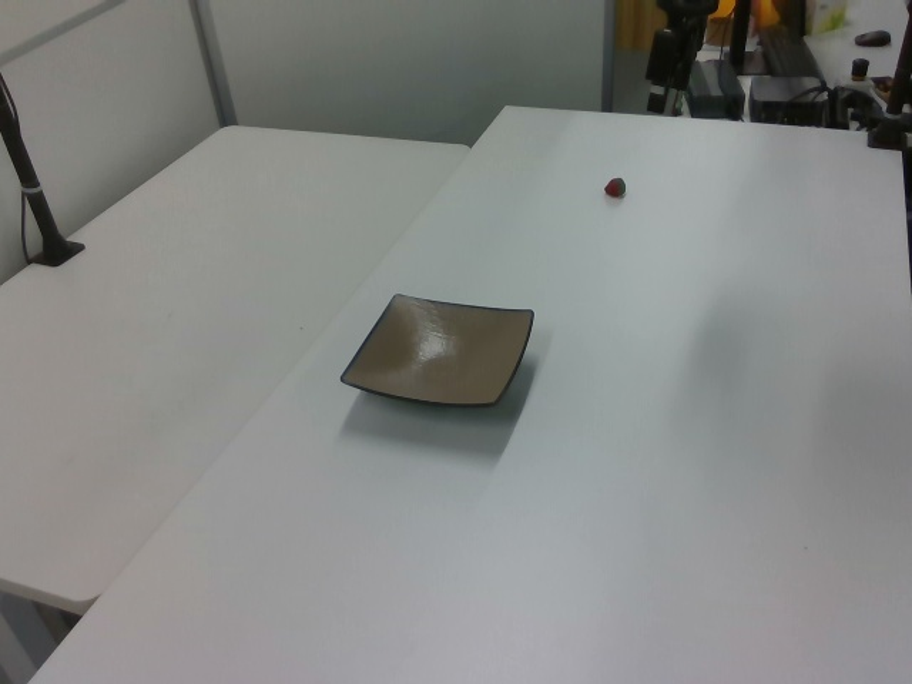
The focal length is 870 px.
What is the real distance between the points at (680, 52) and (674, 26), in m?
0.032
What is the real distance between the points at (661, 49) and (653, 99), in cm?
6.7
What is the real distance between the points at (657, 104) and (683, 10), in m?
0.111
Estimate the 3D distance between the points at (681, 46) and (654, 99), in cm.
6.8
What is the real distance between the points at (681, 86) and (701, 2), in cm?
14.8
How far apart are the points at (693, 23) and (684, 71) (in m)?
0.082
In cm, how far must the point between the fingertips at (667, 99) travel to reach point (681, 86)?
4.4
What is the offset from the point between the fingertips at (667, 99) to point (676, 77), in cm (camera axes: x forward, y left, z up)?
2.4, -1.7, 3.5
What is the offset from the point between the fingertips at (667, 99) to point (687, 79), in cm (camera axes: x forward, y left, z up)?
1.8, -3.1, 3.1
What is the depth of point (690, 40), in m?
1.047
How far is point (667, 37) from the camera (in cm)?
101.4
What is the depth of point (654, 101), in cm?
107.5
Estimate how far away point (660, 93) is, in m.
1.064
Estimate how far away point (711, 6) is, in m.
1.021
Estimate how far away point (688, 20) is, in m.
1.041
